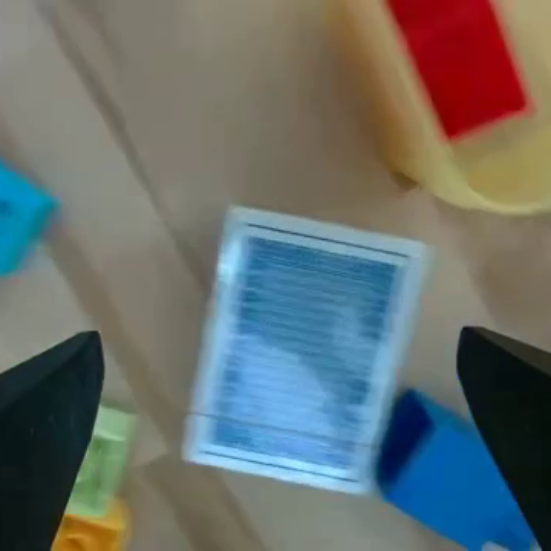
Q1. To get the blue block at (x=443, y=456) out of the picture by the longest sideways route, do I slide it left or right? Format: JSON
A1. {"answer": "left"}

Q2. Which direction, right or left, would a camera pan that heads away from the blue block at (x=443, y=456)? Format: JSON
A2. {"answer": "left"}

